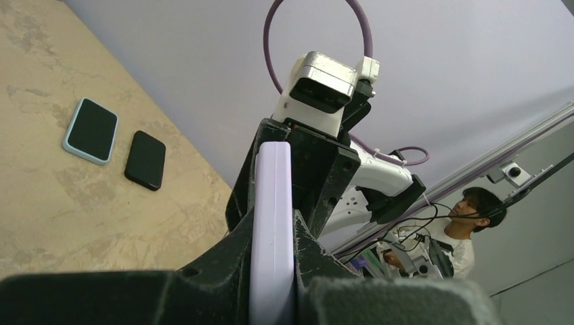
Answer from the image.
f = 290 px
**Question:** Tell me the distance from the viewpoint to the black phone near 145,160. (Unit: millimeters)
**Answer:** 613

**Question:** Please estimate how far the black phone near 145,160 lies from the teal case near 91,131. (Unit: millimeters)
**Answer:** 112

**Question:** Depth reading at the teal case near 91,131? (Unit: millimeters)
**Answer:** 542

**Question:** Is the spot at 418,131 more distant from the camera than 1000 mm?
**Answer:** no

